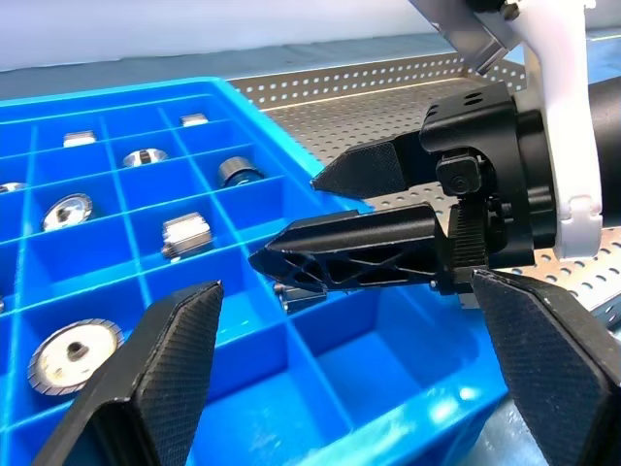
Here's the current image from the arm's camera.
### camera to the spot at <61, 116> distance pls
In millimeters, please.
Approximately 282mm.

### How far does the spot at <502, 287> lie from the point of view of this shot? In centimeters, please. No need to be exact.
Maybe 9cm.

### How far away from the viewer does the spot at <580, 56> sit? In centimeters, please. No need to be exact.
10cm or so.

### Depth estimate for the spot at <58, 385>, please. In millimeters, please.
It's 149mm away.

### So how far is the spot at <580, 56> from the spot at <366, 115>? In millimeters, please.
368mm

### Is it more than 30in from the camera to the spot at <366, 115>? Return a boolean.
false

